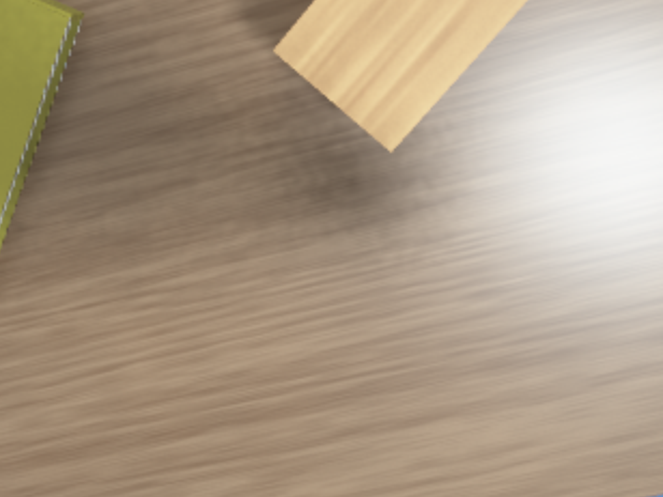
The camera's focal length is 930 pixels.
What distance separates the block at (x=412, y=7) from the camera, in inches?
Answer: 7.3 in
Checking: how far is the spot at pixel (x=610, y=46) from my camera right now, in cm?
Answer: 22.2 cm
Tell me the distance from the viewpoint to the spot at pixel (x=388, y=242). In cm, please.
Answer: 23.7 cm
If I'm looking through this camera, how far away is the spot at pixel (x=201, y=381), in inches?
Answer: 9.8 in
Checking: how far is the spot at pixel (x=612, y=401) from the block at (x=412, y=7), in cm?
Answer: 12.2 cm
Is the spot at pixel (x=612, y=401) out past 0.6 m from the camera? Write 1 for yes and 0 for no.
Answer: 0
